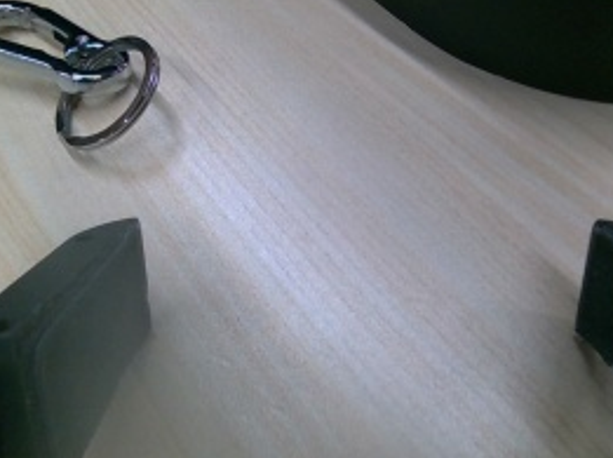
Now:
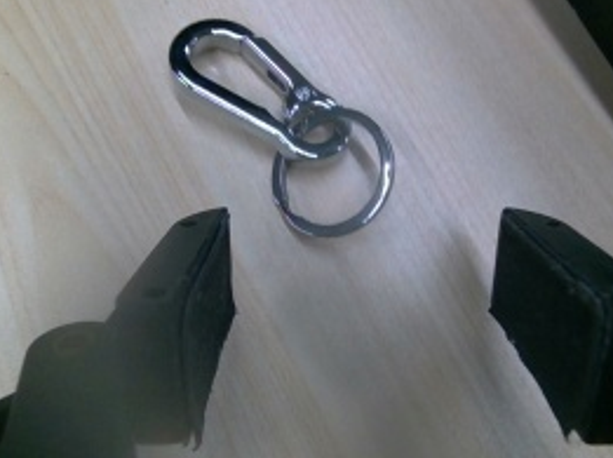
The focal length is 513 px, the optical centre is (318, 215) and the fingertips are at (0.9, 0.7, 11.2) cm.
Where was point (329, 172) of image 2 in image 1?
[112, 102]
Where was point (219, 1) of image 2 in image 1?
out of view
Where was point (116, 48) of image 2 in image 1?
out of view
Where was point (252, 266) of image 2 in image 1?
[32, 197]
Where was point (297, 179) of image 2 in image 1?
[83, 116]
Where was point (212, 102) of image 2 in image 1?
out of view
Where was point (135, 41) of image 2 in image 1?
out of view
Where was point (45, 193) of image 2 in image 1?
out of view
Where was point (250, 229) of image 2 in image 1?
[33, 165]
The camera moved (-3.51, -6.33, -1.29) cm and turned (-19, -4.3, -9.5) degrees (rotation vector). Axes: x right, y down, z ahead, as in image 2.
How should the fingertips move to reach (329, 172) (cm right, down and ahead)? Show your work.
Match in image 1: (112, 102)
Lens distortion: small
Without the rotation = (112, 102) rotated by (19, 4.3, 9.5) degrees = (167, -127)
Disparity in y = -127 - 172 = -299 px
Pixels from centre = -127 - 215 = -342 px
Depth = (focal length · move down - pixels from centre · move ahead) / disparity = (513 · (-6.33) - (-342) · (-1.29)) / (-299) = (-3247.29 - 441.18) / (-299) = -3688.47 / (-299) = 12.3 cm
Right of the camera = (x - centre x) · depth / focal length = (329 - 318) · 12.3 / 513 = 0.3 cm
Down from the camera = (y - centre y) · depth / focal length = (172 - 215) · 12.3 / 513 = -1.0 cm
From the fingertips = (right, down, depth) - fingertips = (0.3, -1.0, 12.3) - (0.9, 0.7, 11.2) = (-0.6, -1.7, 1.1) cm
If I closed now, would that point be between the fingertips? no
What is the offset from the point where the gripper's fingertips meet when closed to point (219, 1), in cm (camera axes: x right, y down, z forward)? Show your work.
Match in image 1: out of view, so can't triangulate
Depth ≈ 13.3 cm
Right of the camera = (x - centre x) · depth / focal length = (219 - 318) · 13.3 / 513 = -2.6 cm
Down from the camera = (y - centre y) · depth / focal length = (1 - 215) · 13.3 / 513 = -5.5 cm
From the fingertips = (right, down, depth) - fingertips = (-2.6, -5.5, 13.3) - (0.9, 0.7, 11.2) = (-3.5, -6.2, 2.1) cm
If I closed now, would that point be between the fingertips? no
